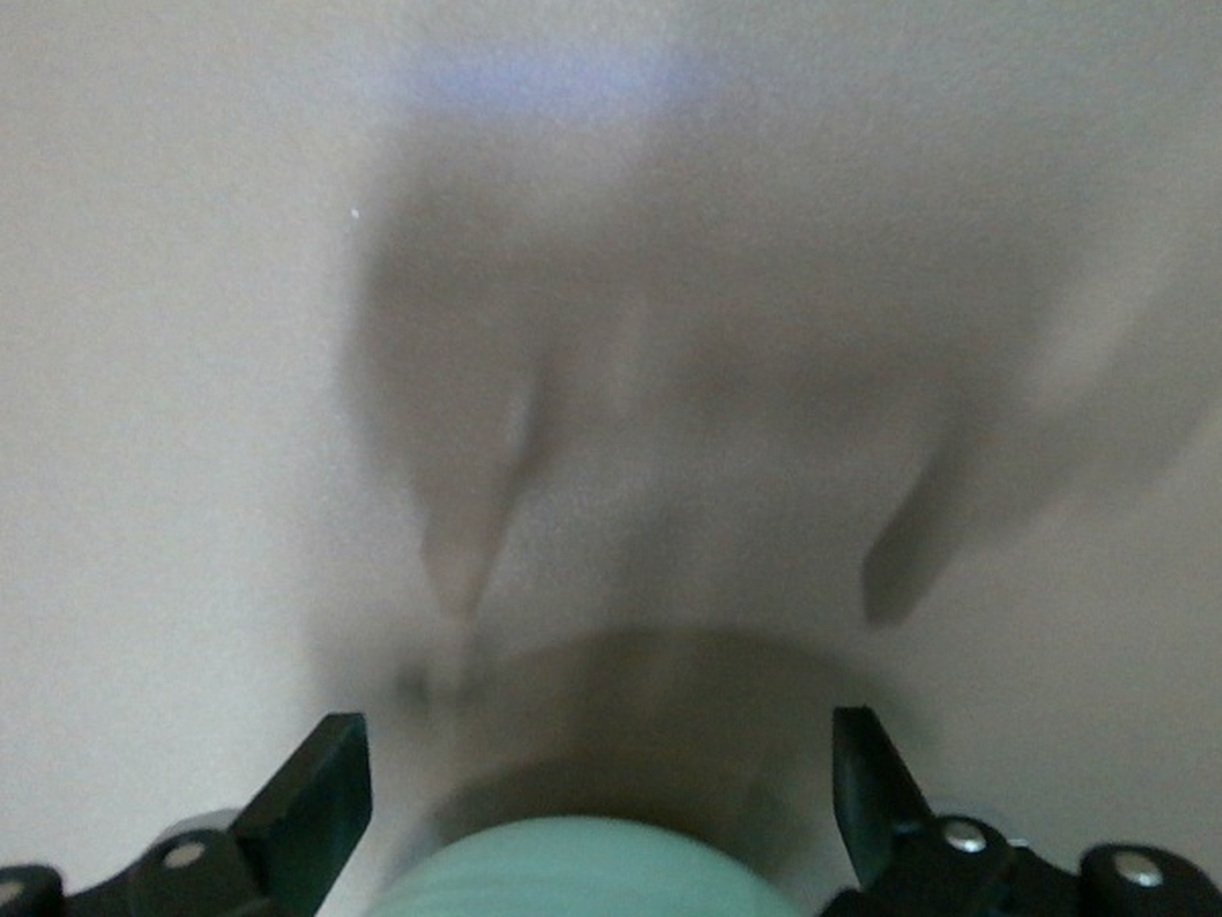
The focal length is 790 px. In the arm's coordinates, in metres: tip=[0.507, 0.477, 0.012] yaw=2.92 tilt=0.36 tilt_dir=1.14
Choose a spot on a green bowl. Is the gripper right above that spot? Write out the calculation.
Green bowl: pixel (583, 879)
Going straight down, the gripper lands at: (609, 688)
Gap right in the picture ~ -0.003 m
Gap up in the picture ~ -0.020 m
Picture right, in the arm's axes = (cos(yaw), sin(yaw)) = (cos(2.92), sin(2.92)) = (-0.976, 0.220)
Picture up, in the arm's axes = (-sin(yaw), cos(yaw)) = (-0.220, -0.976)
Move = gap right * picture right + gap up * picture up = -0.003 * (-0.976, 0.220) + (-0.020) * (-0.220, -0.976) = (0.007, 0.019) m
Target = tip + move = (0.507, 0.477) + (0.007, 0.019) = (0.514, 0.496) m
Distance to move = sqrt(0.007**2 + 0.019**2) = 0.02025 m
Lined up (within 0.02 m)? 0.02025 >= 0.02, so no
